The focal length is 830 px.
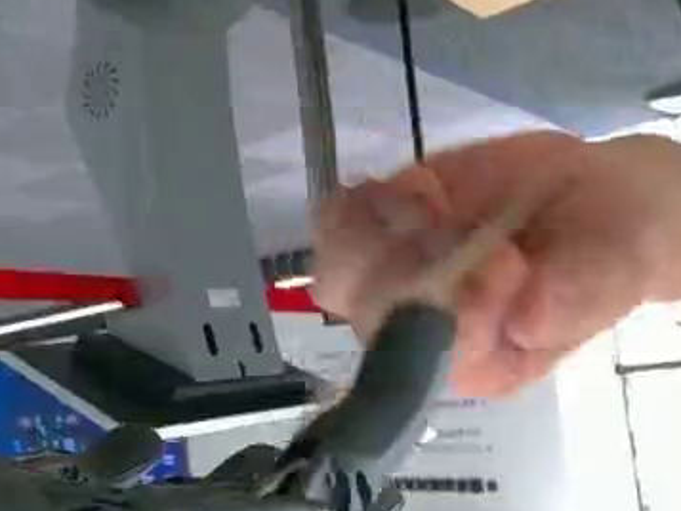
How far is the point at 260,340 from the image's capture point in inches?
50.26

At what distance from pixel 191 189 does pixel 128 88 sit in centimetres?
18.1

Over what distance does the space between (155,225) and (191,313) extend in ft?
0.459

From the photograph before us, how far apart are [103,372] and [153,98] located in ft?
1.384

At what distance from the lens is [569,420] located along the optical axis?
17.878ft

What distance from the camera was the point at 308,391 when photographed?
1.316m

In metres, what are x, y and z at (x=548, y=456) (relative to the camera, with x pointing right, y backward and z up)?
(1.293, -5.385, -1.283)

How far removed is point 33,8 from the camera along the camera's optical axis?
2.090 metres

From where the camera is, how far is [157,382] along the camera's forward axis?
1136 millimetres

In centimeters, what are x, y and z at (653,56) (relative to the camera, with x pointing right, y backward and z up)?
(113.6, -325.9, 73.2)

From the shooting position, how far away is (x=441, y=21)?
2651 millimetres

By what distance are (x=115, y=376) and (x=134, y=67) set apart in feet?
1.533

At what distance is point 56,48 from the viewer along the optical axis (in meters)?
2.336

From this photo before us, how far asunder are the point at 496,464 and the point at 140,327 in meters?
4.753

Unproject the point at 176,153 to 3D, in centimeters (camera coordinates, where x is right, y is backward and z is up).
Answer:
(-25.5, -125.5, 15.6)

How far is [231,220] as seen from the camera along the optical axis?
51.76 inches

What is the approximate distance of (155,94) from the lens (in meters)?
1.250
